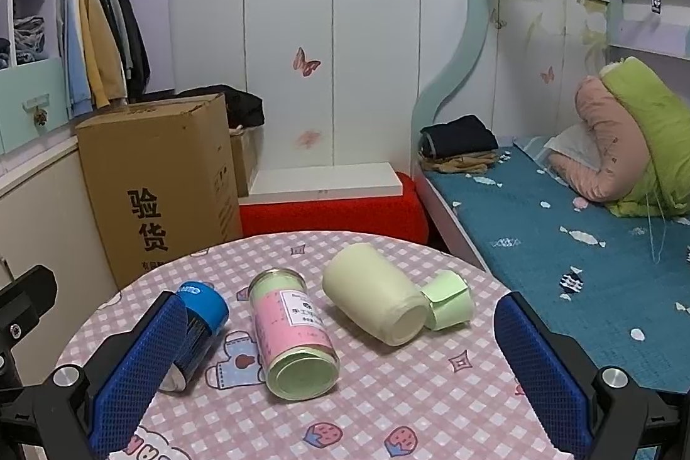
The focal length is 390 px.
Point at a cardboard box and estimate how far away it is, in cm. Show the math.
Pixel: (247, 141)
Edges: (246, 129), (246, 196)
Size in pixels = 196 − 129 = 67 px
True size ≈ 28.1 cm
Distance from the camera = focal length × true size / size in pixels = 390 × 28.1 / 67 = 163.6 cm
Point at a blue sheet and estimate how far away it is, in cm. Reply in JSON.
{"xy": [589, 271], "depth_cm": 90.6}
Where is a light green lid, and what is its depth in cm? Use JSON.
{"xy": [303, 373], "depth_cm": 30.8}
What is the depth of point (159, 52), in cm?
154.2
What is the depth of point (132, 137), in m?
1.020
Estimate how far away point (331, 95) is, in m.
1.754
